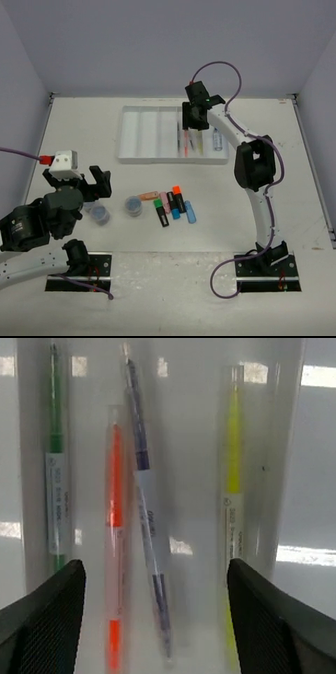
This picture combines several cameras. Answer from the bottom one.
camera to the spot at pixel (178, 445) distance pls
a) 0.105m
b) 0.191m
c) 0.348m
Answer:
b) 0.191m
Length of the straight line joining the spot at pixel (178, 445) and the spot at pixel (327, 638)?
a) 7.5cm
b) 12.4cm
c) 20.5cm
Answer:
b) 12.4cm
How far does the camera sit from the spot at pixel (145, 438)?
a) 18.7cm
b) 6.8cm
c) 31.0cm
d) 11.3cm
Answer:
a) 18.7cm
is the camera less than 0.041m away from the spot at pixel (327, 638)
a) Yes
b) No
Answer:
b) No
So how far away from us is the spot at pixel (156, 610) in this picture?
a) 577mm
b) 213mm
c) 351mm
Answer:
b) 213mm
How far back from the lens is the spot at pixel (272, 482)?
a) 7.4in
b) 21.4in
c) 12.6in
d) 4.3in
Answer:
a) 7.4in
